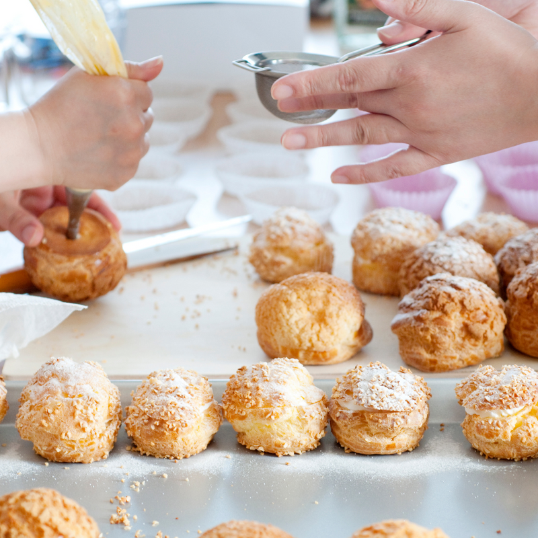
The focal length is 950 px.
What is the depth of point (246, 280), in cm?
69.4
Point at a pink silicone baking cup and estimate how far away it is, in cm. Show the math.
Location: (415, 192)
Edges: (372, 194), (453, 189)
Size in pixels = √((453 - 372)² + (194 - 189)²) = 81 px
Actual size ≈ 6.7 cm
Distance from the camera = focal length · actual size / size in pixels = 950 · 6.7 / 81 = 78.6 cm
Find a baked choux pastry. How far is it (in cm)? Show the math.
Location: (312, 319)
Edges: (255, 315), (368, 324)
Size in pixels = √((368 - 255)² + (324 - 315)²) = 113 px
Actual size ≈ 6.8 cm
Distance from the camera = focal length · actual size / size in pixels = 950 · 6.8 / 113 = 57.2 cm
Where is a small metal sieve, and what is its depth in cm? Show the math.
Location: (296, 64)
Edges: (257, 84), (429, 31)
Size in pixels = √((429 - 257)² + (84 - 31)²) = 180 px
Actual size ≈ 10.5 cm
Distance from the camera = focal length · actual size / size in pixels = 950 · 10.5 / 180 = 55.4 cm
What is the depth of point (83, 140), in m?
0.537
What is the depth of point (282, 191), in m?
0.806
